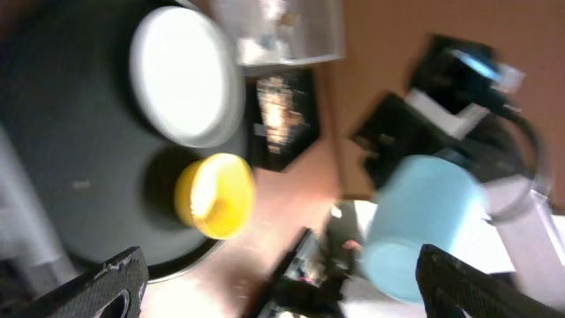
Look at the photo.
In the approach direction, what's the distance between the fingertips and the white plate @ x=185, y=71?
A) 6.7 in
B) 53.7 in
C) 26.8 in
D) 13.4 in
D
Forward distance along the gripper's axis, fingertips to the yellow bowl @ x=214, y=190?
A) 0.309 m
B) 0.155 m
A
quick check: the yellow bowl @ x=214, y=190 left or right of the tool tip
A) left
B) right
A
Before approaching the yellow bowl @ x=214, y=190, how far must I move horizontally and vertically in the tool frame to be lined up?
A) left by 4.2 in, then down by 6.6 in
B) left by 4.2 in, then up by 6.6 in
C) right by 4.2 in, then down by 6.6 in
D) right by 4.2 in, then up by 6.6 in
A
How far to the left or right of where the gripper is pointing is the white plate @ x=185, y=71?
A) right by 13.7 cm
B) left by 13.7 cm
B
